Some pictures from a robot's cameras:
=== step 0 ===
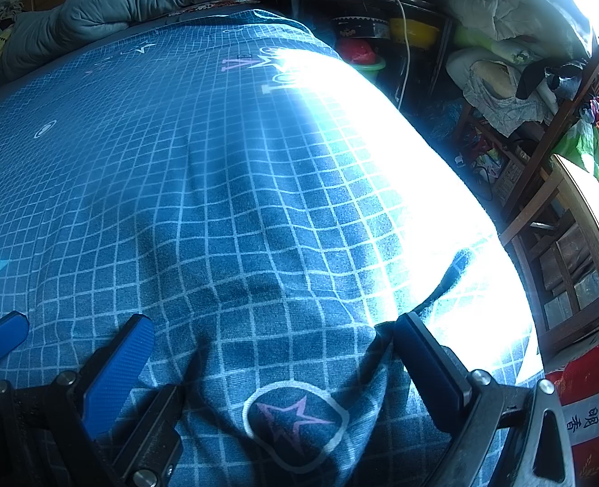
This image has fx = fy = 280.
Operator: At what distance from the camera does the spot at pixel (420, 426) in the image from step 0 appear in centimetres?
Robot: ~7.6 cm
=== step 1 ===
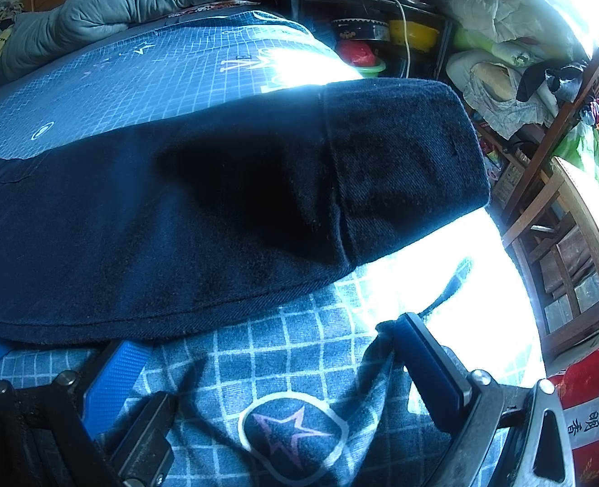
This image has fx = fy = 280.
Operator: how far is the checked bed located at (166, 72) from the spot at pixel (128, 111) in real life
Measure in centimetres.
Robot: ~11.5 cm
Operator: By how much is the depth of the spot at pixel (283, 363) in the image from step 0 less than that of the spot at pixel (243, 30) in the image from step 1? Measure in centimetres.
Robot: 32.6 cm
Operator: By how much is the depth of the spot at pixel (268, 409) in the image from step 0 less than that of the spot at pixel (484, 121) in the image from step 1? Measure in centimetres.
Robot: 73.5 cm
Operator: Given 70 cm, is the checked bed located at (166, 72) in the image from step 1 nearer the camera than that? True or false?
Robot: True
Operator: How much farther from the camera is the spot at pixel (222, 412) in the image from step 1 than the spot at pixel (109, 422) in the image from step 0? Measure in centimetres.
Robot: 2.5 cm
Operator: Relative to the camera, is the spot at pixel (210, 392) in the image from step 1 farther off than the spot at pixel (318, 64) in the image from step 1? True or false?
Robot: False
